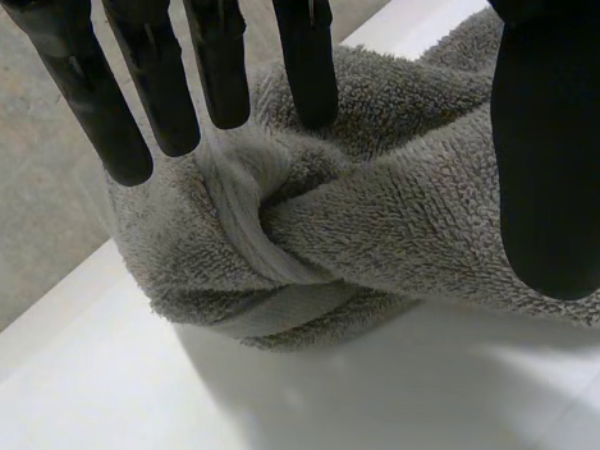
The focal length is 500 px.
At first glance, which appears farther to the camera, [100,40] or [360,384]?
[100,40]

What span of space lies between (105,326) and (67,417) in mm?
88

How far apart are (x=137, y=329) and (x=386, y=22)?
0.450 m

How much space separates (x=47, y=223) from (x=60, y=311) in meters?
0.122

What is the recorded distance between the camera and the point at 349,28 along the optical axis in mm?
675

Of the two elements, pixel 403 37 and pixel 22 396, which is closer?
pixel 22 396

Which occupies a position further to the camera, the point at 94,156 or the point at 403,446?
the point at 94,156

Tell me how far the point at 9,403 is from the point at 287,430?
0.313 metres

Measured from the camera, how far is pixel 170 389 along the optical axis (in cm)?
27.7

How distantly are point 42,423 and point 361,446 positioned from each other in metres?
0.264

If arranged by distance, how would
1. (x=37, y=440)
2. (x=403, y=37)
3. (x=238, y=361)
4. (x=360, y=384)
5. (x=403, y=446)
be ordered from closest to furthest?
1. (x=403, y=446)
2. (x=360, y=384)
3. (x=238, y=361)
4. (x=37, y=440)
5. (x=403, y=37)

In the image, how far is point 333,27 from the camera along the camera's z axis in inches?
26.27

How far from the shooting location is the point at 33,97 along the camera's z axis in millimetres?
543

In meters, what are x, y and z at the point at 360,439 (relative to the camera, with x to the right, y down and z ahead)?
(0.022, 0.079, 0.180)

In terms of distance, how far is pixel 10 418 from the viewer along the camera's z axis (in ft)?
1.239

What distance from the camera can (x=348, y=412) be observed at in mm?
193

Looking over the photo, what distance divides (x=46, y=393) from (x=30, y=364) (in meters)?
0.080

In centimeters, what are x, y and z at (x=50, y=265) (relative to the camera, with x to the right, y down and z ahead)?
(-29.1, 4.7, 58.4)

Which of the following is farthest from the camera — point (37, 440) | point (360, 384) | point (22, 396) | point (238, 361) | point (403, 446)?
point (22, 396)

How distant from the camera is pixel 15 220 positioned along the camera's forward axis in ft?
1.834

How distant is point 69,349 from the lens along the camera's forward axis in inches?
16.21

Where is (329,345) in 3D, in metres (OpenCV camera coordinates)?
(0.014, 0.056, 0.229)

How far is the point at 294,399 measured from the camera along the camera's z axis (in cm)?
21.5
